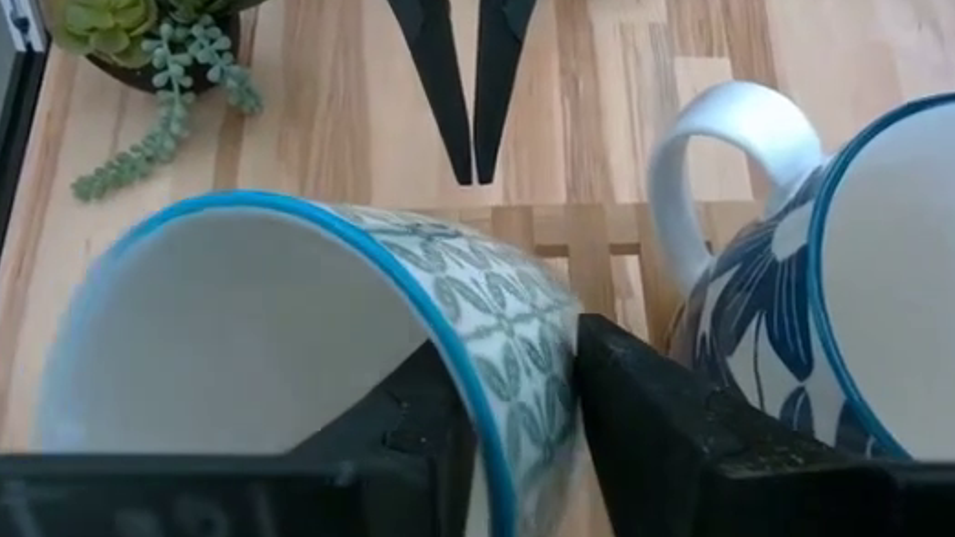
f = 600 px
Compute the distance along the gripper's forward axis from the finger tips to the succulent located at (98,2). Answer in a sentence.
Projected onto the approach axis, the distance from the fingertips to the succulent located at (98,2) comes to 26.9 cm.

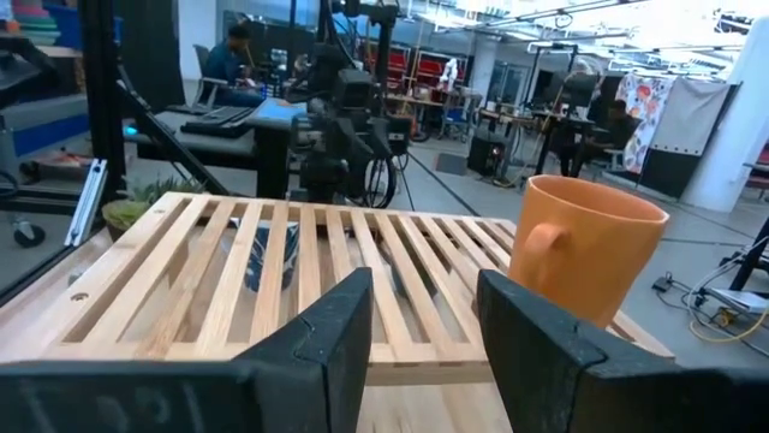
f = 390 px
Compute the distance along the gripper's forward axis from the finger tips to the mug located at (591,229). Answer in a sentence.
Projected onto the approach axis, the distance from the fingertips to the mug located at (591,229) comes to 12.3 cm.

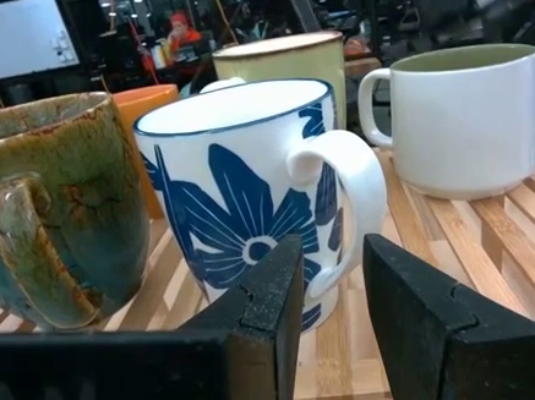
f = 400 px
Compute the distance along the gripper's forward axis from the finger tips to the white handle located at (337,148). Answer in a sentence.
Projected onto the approach axis, the distance from the fingertips to the white handle located at (337,148) comes to 3.0 cm.

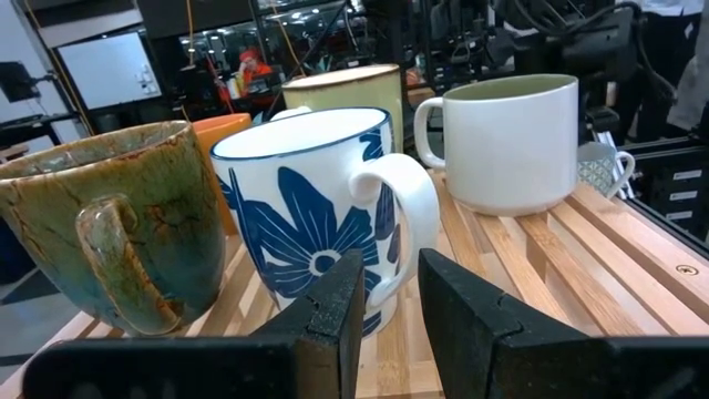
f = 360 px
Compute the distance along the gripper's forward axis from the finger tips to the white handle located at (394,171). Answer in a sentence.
Projected onto the approach axis, the distance from the fingertips to the white handle located at (394,171) comes to 3.0 cm.

